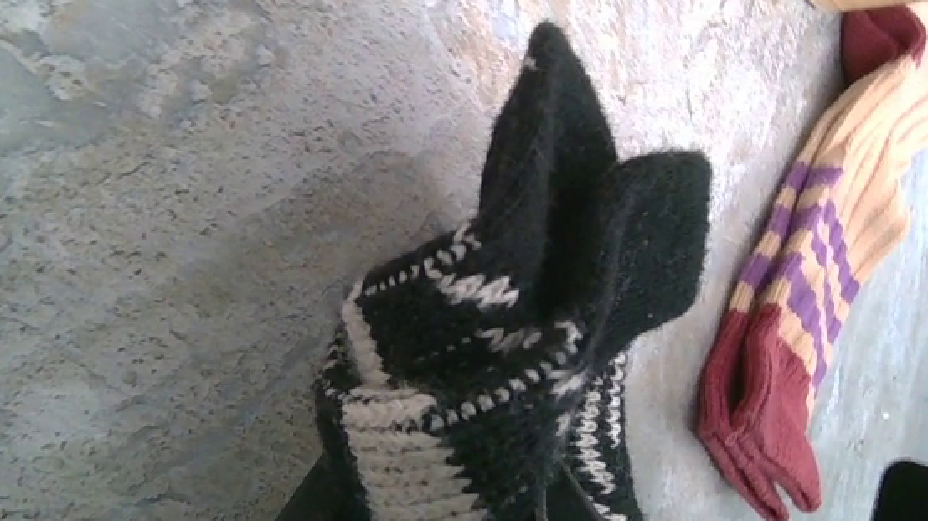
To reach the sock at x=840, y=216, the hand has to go right.
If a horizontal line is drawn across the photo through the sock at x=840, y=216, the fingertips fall below it.
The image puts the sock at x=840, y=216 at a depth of 23.9 cm.
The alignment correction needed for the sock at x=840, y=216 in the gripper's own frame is 15.0 cm right and 3.3 cm down.
